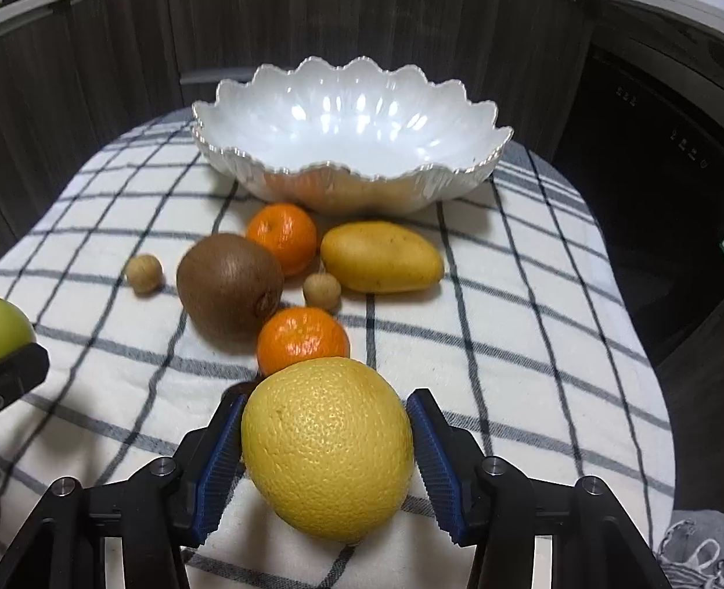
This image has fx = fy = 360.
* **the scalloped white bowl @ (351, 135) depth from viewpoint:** 36.1 cm
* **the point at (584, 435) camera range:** 17.2 cm
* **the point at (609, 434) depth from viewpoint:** 17.2 cm
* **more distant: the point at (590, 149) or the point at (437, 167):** the point at (590, 149)
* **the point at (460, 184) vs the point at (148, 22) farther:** the point at (148, 22)
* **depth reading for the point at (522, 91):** 69.4 cm
